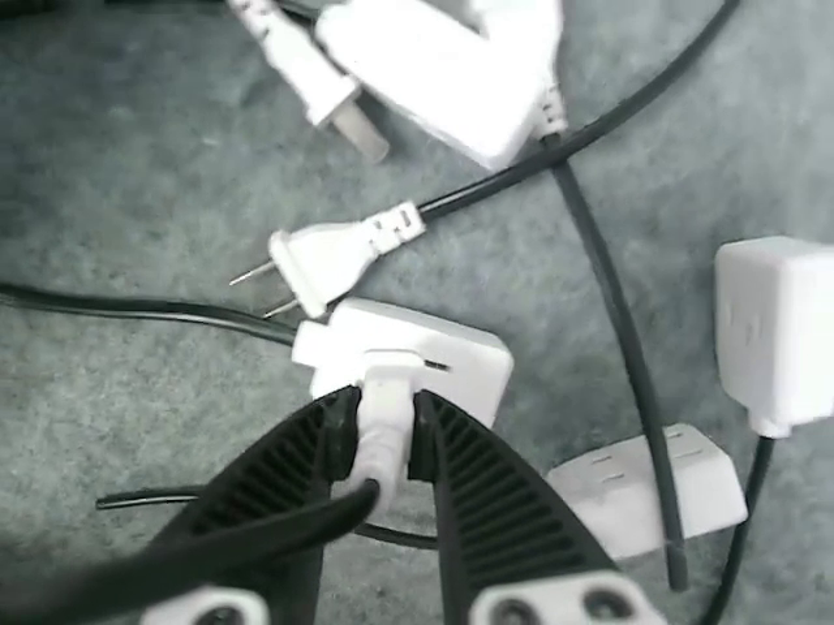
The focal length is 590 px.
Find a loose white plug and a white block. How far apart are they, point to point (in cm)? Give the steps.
Loose white plug: at (326, 259), depth ≈ 15.8 cm
White block: at (777, 326), depth ≈ 15.4 cm
Offset across the image ≈ 12.0 cm
Depth offset = 15.8 - 15.4 = 0.4 cm
Total distance = √(offset across the image² + depth offset²) = √(12.0² + 0.4²) = 12.0 cm
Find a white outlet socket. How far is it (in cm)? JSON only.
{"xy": [429, 360], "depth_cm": 15.9}
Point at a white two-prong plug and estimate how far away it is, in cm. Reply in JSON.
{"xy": [385, 387], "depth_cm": 13.4}
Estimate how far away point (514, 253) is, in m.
0.170
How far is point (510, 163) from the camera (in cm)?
16.4
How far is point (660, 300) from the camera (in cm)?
17.6
